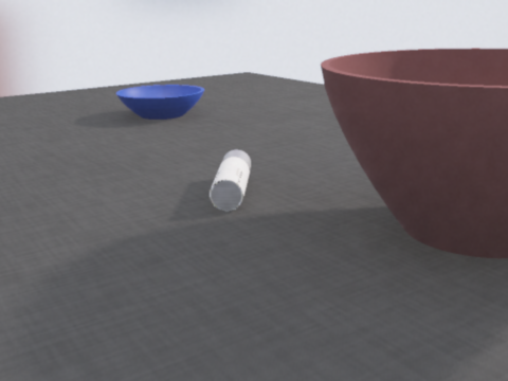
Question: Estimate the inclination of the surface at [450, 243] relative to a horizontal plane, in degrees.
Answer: 54

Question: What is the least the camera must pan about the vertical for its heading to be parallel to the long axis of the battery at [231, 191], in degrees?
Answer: 4

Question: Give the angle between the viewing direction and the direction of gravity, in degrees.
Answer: 72

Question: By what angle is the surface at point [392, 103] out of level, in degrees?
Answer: 78

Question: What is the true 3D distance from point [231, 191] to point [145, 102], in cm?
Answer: 26

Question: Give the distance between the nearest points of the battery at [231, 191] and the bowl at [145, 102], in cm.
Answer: 19

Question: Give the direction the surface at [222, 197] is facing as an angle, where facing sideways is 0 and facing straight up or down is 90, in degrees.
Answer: 0

